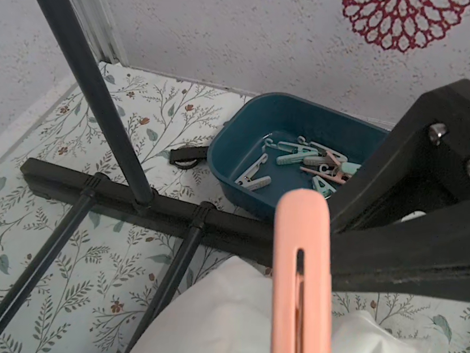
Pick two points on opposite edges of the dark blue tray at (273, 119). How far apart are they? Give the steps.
True size ≈ 17.8 cm
Edge pixels: (233, 203), (330, 109)
Size in pixels = √((330 − 233)² + (203 − 109)²) = 135 px
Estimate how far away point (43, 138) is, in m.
0.59
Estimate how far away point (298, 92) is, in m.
0.67
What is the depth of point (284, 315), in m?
0.09
